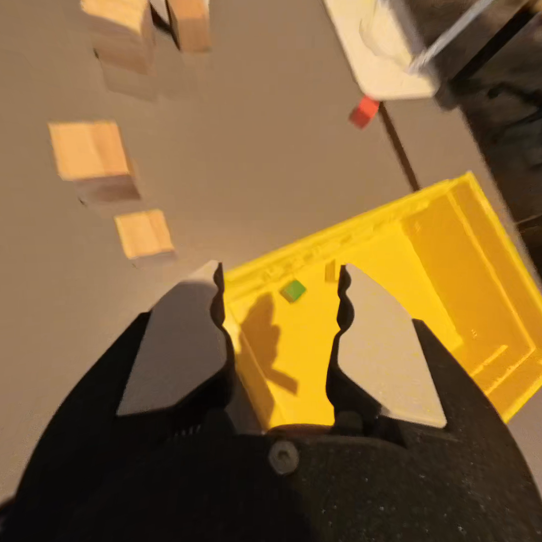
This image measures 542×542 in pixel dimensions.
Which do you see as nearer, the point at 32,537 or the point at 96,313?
the point at 32,537

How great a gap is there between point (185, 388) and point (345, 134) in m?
0.40

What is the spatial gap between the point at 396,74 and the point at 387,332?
50.8cm

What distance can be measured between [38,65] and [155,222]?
0.23 metres

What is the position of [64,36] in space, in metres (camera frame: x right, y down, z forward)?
(-0.227, -0.259, 0.301)

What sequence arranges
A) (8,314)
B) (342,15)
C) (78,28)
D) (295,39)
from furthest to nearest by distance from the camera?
(342,15), (295,39), (78,28), (8,314)

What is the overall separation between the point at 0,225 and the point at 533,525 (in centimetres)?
36.7

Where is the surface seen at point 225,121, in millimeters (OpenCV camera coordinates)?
(-55, -185, 326)

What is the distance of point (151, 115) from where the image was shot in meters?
0.30

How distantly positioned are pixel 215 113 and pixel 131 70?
101 millimetres

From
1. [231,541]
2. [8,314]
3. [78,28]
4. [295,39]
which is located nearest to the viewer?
[231,541]

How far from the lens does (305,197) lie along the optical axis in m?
0.33

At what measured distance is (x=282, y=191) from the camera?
32.3 cm

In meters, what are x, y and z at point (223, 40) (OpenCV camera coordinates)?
(-0.061, -0.305, 0.353)

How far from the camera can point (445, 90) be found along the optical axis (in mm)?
443

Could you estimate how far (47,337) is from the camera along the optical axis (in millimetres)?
233

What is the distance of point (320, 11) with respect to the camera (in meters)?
0.41

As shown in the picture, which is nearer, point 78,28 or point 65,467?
point 65,467

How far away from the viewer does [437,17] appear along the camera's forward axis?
181.6 cm

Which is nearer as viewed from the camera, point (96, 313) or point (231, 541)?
point (231, 541)

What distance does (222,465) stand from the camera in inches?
1.82

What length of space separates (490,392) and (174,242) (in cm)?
35.5

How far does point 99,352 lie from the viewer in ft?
0.79
